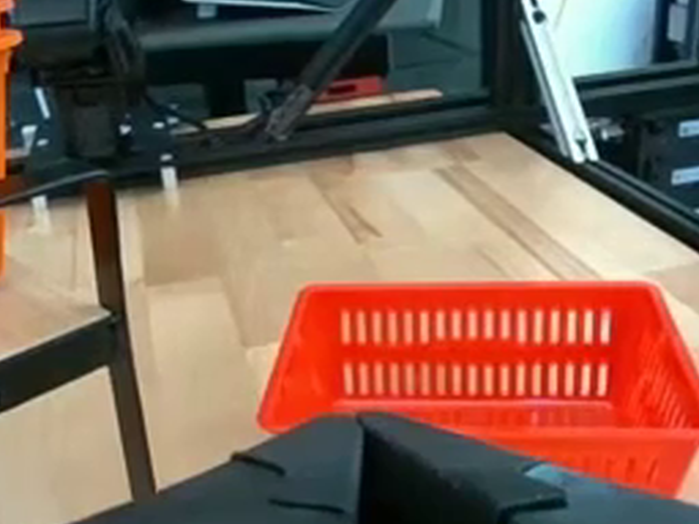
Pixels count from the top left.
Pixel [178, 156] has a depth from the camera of 75.8 cm.
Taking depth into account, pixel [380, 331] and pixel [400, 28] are 62.6 cm apart.
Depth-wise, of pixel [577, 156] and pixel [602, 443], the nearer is pixel [602, 443].
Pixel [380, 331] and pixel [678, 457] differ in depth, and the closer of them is pixel [678, 457].
